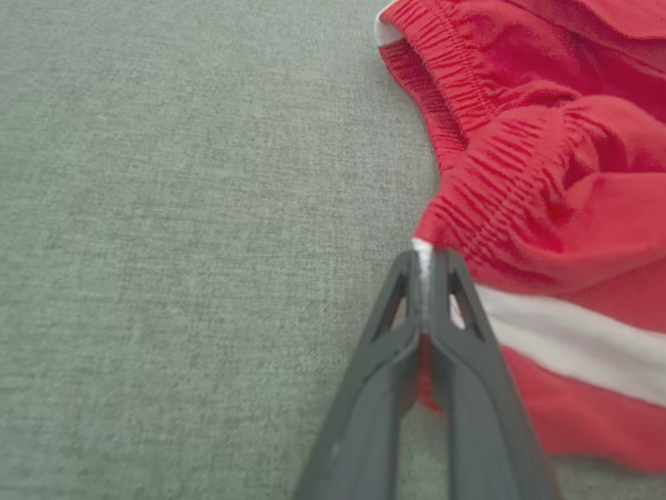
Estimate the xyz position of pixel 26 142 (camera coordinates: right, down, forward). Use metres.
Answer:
(-0.092, -0.033, 0.164)

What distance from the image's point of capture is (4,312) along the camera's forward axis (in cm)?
12.9

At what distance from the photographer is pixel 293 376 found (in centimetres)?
12.5

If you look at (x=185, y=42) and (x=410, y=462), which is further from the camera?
(x=185, y=42)

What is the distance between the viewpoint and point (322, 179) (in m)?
0.17

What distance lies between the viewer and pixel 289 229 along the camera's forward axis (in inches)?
6.03

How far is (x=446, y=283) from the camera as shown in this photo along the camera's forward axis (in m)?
0.09

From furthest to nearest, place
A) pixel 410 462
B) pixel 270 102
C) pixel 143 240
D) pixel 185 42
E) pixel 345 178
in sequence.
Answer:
1. pixel 185 42
2. pixel 270 102
3. pixel 345 178
4. pixel 143 240
5. pixel 410 462

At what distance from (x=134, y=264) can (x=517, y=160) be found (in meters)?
0.10

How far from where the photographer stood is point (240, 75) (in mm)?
202

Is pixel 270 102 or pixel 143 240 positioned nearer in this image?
pixel 143 240

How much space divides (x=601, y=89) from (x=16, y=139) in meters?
0.20

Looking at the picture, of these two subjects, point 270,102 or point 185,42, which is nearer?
point 270,102

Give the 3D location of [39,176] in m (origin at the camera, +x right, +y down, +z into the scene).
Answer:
(-0.084, -0.021, 0.156)

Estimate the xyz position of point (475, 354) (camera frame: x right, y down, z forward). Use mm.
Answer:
(23, 17, 76)

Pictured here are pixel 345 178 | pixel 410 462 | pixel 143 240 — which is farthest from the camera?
pixel 345 178

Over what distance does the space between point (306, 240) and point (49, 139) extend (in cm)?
8.6

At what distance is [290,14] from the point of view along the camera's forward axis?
250 mm

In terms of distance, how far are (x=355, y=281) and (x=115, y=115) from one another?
100mm

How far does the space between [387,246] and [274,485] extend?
74mm

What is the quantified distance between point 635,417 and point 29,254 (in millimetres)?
163

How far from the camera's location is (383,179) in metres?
0.17

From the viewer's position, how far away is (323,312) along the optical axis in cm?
13.7
